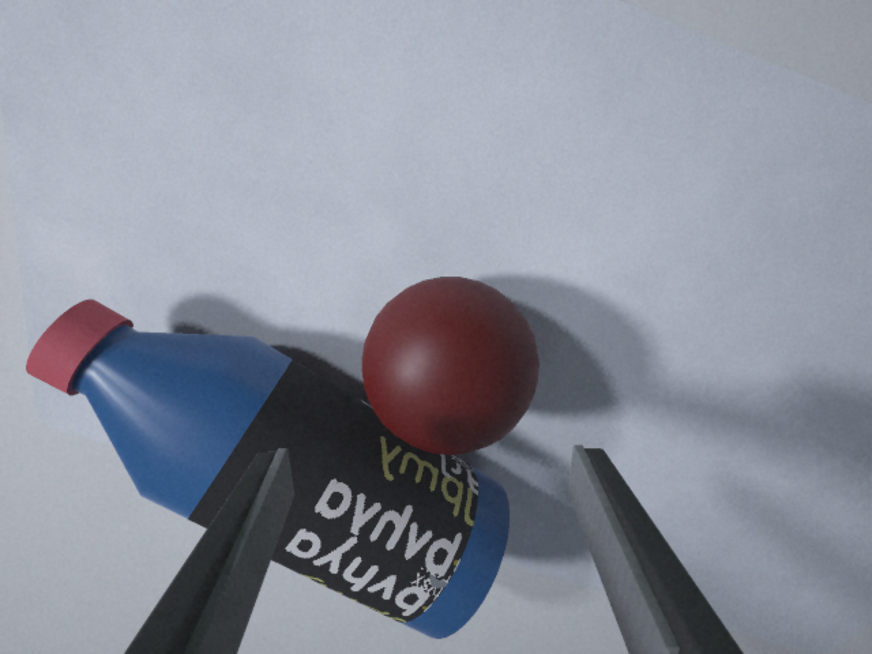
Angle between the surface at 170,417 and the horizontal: 46°
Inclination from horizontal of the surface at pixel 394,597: 2°
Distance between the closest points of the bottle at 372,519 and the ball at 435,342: 0.01 metres
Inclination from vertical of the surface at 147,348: 9°
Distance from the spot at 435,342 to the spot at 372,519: 0.07 metres
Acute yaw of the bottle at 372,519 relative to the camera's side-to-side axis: 35°
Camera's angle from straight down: 29°
